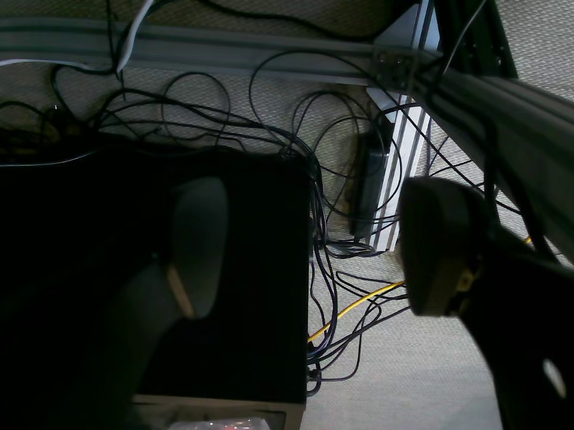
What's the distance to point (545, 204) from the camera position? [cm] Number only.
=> 19.4
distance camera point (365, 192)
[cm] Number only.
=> 65.8
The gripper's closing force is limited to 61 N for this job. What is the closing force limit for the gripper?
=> The closing force limit is 61 N.
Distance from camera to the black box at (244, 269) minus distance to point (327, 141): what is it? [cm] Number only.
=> -28.6
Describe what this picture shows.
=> Two dark, blurry gripper fingers reach into view above a large black surface, with metal frame bars and a tangle of thin cables on a grey textured floor.
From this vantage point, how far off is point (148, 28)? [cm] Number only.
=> 55.5
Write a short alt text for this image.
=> A robot gripper's view of tangled cables among metal rails and a dark panel.
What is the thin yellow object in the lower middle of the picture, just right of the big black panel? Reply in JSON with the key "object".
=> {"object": "yellow cable"}
